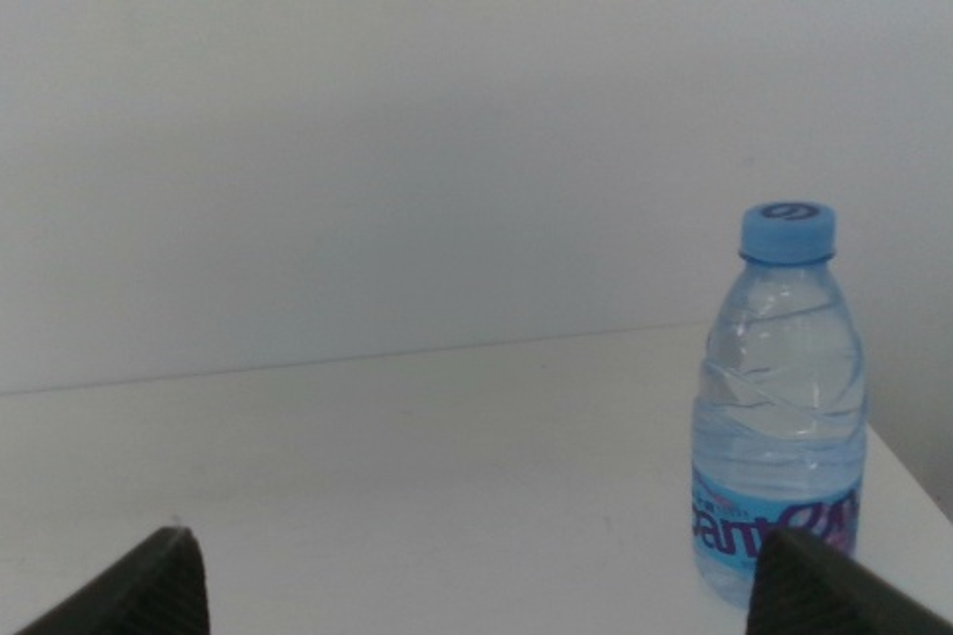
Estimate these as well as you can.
- How far is the bottle laterally from where the fingertips are?
- Roughly 125 millimetres to the right.
- How much approach distance remains between the fingertips and the bottle?
- About 212 millimetres along the axis.
